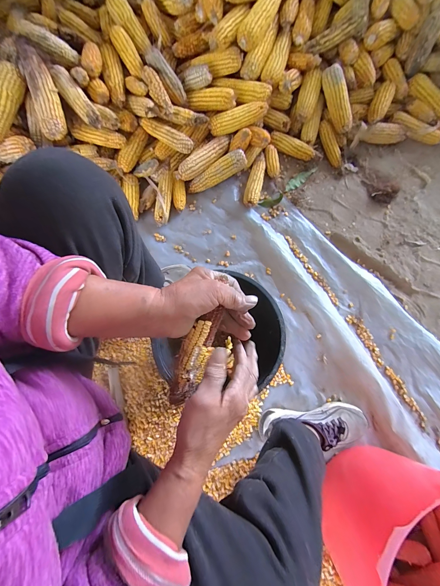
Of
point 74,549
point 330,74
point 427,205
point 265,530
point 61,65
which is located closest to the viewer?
point 74,549

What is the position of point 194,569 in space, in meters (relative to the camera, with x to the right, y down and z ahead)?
(-0.025, 0.268, 0.253)

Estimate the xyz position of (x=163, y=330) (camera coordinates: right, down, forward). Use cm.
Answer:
(-5.9, 4.0, 27.7)

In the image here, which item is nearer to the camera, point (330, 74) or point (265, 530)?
point (265, 530)

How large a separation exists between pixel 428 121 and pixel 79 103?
0.784 meters

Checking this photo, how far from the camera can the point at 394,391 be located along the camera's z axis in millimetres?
611

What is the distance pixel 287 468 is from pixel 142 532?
0.272 meters

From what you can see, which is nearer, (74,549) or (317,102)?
(74,549)

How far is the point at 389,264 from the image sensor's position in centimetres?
64.7

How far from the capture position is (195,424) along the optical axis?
254 millimetres

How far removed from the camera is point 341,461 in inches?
22.54

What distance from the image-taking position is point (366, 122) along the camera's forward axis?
64.8 cm

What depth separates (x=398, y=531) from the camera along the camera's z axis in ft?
1.119

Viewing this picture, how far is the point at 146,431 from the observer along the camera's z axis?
592 mm

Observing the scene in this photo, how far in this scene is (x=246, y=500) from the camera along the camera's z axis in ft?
1.094

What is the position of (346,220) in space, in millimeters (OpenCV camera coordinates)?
(324, -185, 675)

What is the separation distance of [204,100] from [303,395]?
28.90 inches

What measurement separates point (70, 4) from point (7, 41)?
0.604 feet

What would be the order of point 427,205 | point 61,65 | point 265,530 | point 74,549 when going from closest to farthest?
point 74,549
point 265,530
point 61,65
point 427,205

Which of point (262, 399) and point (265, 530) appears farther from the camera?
point (262, 399)

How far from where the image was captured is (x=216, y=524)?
0.985 ft

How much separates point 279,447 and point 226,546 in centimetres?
22.6

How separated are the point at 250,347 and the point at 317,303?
0.345 meters
